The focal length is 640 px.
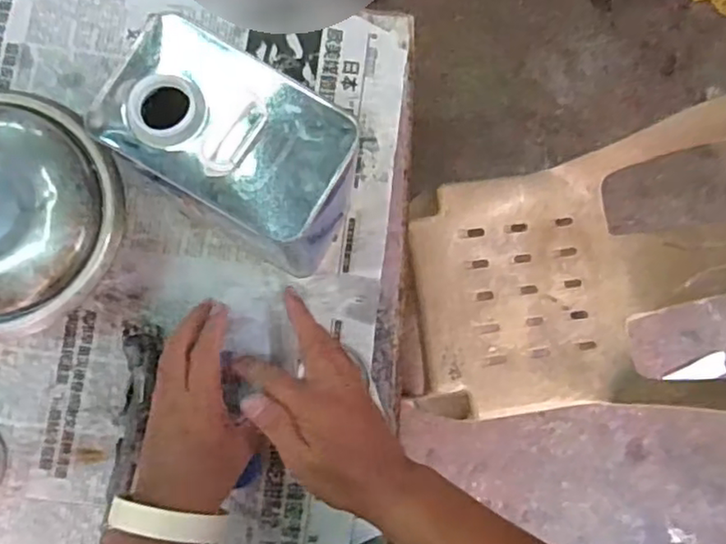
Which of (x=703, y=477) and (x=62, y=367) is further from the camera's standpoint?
(x=703, y=477)

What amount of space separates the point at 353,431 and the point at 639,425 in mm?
1152

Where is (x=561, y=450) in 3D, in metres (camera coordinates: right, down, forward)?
(0.438, 0.390, 1.418)

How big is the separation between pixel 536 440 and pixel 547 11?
103.3 cm

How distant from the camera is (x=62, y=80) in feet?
2.244

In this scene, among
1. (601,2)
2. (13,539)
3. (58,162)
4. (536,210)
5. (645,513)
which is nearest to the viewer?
(58,162)

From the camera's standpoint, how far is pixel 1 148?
55.5 centimetres

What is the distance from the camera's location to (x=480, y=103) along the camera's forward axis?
1.516 m

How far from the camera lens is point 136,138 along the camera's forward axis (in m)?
0.426

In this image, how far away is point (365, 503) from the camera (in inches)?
18.64

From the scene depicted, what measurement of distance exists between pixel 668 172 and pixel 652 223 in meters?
0.128

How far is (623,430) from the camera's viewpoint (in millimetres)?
1425

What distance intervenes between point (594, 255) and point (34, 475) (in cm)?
84.2

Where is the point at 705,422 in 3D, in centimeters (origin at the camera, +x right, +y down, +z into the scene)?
(78.5, 34.4, 146.9)

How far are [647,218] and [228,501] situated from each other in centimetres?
128.7

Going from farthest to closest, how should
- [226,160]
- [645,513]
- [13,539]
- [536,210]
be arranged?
[645,513] → [536,210] → [13,539] → [226,160]

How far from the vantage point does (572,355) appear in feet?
3.399

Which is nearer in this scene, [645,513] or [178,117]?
[178,117]

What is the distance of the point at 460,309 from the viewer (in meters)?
1.016

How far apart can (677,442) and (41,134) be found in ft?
4.652

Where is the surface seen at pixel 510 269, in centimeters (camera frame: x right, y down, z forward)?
(24.6, -0.6, 105.5)

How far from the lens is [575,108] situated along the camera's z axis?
1.481 m

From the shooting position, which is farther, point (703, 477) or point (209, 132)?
point (703, 477)
